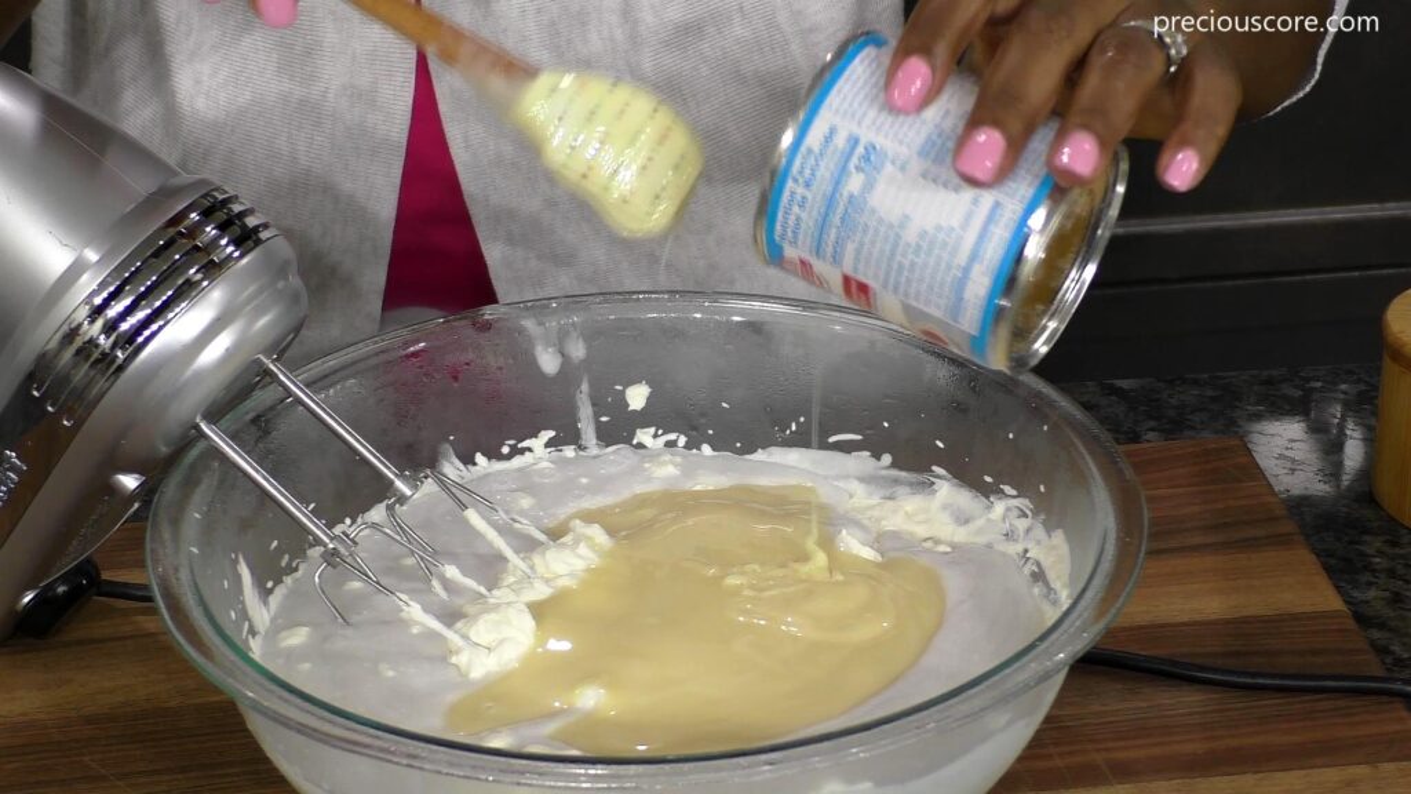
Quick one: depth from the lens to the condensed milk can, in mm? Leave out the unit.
589
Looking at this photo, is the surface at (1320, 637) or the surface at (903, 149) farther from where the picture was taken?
surface at (1320, 637)
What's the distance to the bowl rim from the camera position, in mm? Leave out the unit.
535
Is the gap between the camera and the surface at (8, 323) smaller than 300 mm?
no
